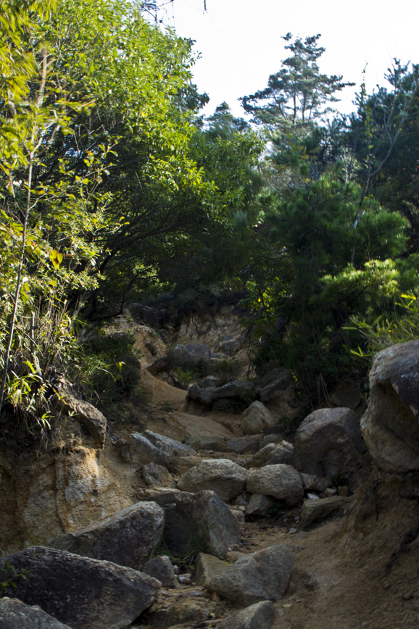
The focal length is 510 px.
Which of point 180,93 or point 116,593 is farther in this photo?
point 180,93

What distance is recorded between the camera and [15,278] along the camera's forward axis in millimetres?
4095

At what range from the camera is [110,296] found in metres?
9.66

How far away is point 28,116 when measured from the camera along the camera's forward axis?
3.22 metres

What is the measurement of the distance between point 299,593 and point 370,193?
27.5 feet

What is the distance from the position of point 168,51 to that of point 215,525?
7792 mm

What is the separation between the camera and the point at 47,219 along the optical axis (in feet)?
19.9

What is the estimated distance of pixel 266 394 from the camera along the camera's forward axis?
36.7 ft

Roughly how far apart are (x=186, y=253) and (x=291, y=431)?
399cm

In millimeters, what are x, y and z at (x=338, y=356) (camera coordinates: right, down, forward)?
(1926, 639, 7661)

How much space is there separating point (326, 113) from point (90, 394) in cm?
1305

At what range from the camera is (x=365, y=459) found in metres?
4.59

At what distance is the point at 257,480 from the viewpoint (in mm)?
5627

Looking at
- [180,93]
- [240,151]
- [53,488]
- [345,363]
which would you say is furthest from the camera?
[180,93]

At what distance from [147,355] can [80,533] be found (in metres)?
12.1

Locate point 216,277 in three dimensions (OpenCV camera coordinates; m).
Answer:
(0.14, -0.79, 10.90)

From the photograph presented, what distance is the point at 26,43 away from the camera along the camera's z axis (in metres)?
5.17

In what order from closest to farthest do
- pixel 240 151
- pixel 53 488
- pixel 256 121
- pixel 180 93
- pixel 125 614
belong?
1. pixel 125 614
2. pixel 53 488
3. pixel 240 151
4. pixel 180 93
5. pixel 256 121

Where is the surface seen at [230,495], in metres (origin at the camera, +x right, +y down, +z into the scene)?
(0.24, 2.07, 5.77)

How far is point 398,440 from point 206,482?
2.77 meters

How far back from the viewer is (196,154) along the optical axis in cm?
881

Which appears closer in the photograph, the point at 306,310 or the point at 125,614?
the point at 125,614

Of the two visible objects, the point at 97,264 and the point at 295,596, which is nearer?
the point at 295,596
